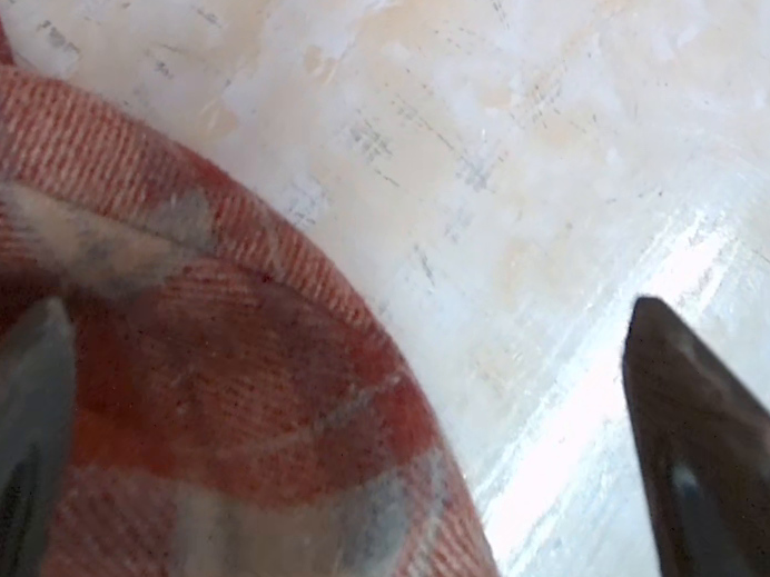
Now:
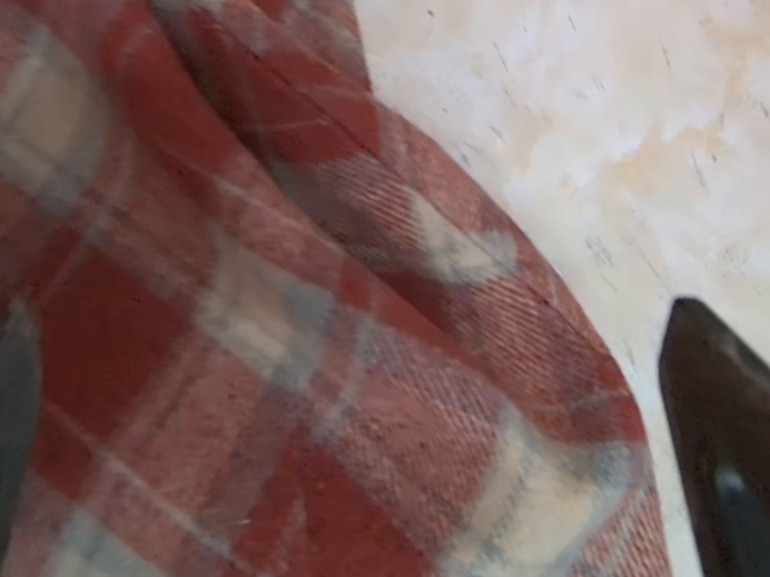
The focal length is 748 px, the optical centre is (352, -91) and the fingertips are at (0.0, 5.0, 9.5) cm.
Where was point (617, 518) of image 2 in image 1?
[401, 574]
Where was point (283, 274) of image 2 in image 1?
out of view
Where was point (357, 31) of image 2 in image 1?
out of view
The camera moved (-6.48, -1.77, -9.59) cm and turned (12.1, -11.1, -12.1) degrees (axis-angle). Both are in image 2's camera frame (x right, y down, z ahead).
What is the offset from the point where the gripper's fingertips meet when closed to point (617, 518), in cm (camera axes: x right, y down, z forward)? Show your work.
Same point in image 1: (401, 574)
Lens distortion: small
With the camera's turn undone = (401, 574) rotated by (-12.1, 11.1, 12.1) degrees = (379, 954)
Disparity in y = 954 - 518 = 436 px
Pixels from centre = 954 - (-91) = 1045 px
Depth = (focal length * move down - pixels from centre * move ahead) / disparity = (748 * (-1.77) - 1045 * (-9.59)) / 436 = (-1323.96 - (-10021.55)) / 436 = 8697.59 / 436 = 19.9 cm
Right of the camera: about 7.1 cm
Down from the camera: about 15.2 cm
Offset = (right, down, depth) - fingertips = (7.1, 15.2, 19.9) - (0.0, 5.0, 9.5) = (7.1, 10.2, 10.4) cm
Would closing now pinch that exact spot? no
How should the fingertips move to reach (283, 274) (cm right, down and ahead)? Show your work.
Same point in image 1: out of view, so can't triangulate
Depth by eye: about 20.5 cm
Right of the camera: about -1.9 cm
Down from the camera: about 9.4 cm
Offset = (right, down, depth) - fingertips = (-1.9, 9.4, 20.5) - (0.0, 5.0, 9.5) = (-1.9, 4.4, 11.0) cm
Would closing now pinch that exact spot? no
